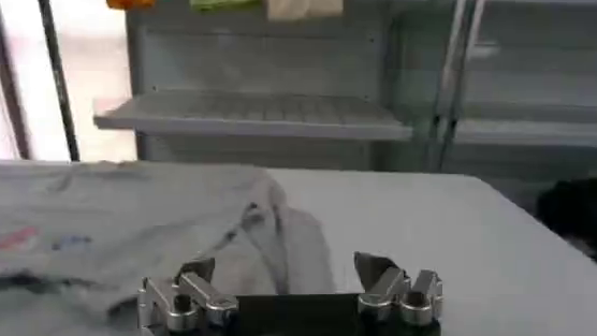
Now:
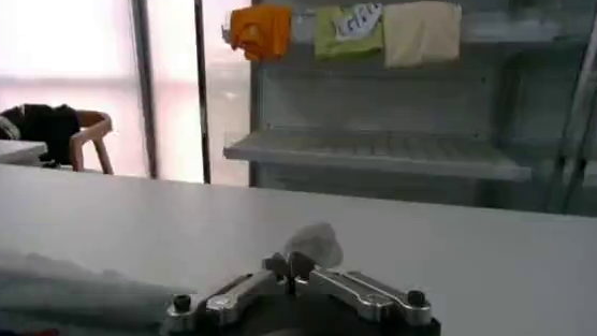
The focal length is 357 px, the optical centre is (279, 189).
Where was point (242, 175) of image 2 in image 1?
[126, 147]
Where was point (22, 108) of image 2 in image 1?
out of view
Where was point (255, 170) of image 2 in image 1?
[141, 140]
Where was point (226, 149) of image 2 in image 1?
[97, 117]
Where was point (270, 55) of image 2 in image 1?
[137, 3]
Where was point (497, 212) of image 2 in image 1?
[371, 176]
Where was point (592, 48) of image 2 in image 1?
[458, 12]
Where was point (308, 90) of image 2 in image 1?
[194, 49]
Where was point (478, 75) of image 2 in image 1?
[366, 35]
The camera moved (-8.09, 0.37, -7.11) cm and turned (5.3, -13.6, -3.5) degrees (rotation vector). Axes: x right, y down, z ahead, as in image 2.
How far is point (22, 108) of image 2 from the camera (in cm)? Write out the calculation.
Same point in image 1: out of view, so can't triangulate
Estimated depth ~ 177.8 cm
